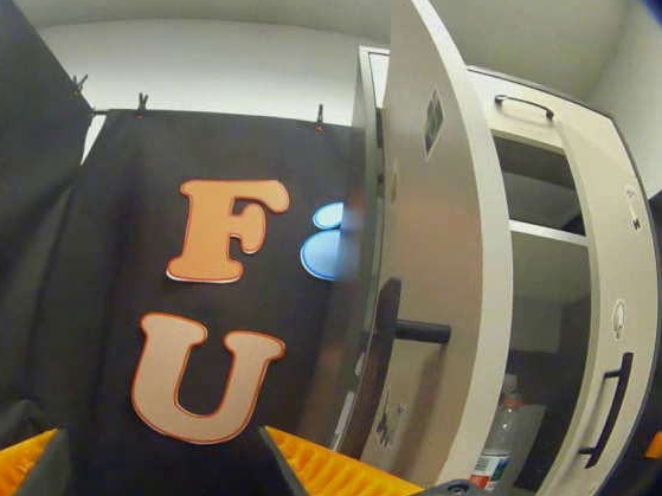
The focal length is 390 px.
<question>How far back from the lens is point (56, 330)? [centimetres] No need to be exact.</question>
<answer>63 centimetres</answer>
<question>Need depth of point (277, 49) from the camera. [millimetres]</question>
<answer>1402 millimetres</answer>
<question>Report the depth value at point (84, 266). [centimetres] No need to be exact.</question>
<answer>72 centimetres</answer>
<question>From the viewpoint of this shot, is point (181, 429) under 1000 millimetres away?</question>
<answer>Yes</answer>
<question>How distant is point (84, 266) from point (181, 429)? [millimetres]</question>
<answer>477 millimetres</answer>
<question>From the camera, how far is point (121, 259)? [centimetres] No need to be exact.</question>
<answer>78 centimetres</answer>
